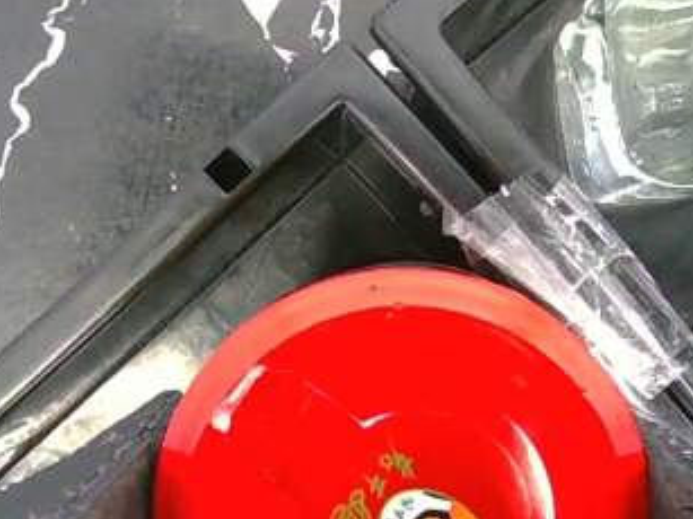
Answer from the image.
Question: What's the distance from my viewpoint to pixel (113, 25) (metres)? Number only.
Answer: 0.254

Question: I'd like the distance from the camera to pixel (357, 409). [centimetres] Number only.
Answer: 10.9

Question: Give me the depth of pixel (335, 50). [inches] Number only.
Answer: 6.9

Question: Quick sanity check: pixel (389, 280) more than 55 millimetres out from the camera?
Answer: yep

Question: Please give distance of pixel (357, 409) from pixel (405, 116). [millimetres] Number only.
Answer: 79

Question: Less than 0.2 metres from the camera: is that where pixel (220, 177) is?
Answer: yep

